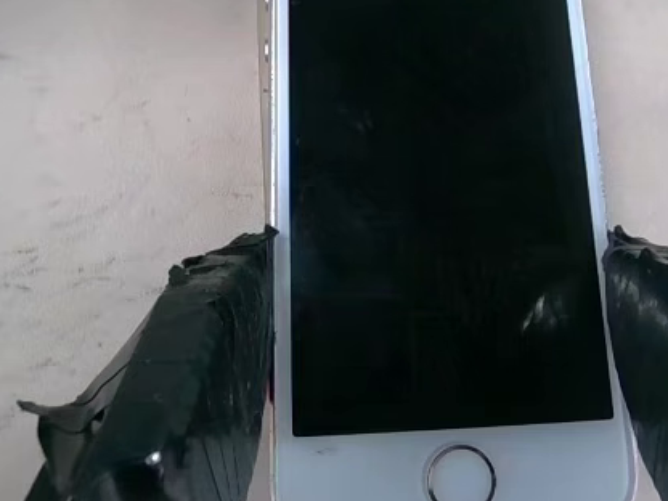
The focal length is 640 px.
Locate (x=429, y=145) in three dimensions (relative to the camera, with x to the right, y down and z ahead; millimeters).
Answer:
(16, -18, 105)

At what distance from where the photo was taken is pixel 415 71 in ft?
0.349

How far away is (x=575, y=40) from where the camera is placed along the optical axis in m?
0.109

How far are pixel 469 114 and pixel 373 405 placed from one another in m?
0.050

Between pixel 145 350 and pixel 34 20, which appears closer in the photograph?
pixel 145 350

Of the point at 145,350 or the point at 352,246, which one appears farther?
the point at 352,246

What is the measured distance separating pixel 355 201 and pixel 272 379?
31mm

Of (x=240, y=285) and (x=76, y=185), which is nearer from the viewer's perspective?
(x=240, y=285)

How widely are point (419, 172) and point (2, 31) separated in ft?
0.263

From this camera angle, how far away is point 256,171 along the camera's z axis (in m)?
0.114

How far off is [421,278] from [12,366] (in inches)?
2.69

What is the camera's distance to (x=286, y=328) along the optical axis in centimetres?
9.9

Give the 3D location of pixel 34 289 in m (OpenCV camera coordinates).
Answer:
(-0.050, 0.006, 0.110)

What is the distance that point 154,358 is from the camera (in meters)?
0.067

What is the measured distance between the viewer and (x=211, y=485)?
0.224ft

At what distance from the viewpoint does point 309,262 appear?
3.99 inches

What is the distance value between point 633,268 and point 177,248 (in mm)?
74

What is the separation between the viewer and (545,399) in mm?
97

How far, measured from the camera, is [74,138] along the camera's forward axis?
11.4 cm

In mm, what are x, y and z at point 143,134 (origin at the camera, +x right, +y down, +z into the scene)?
(-34, -21, 115)
